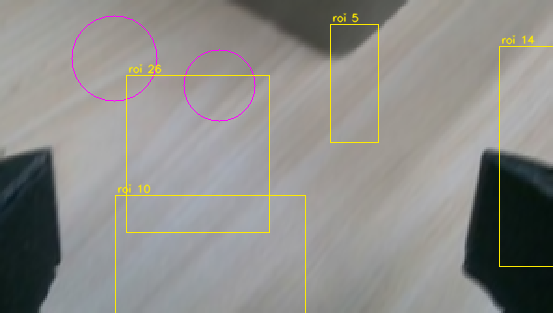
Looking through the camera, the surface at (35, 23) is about 20 cm away.
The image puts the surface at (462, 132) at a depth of 19 cm.
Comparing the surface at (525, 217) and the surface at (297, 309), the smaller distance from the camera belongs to the surface at (525, 217).
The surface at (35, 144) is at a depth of 17 cm.
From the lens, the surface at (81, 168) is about 17 cm away.
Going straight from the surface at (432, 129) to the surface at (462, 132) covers 1 cm.
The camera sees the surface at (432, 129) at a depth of 19 cm.
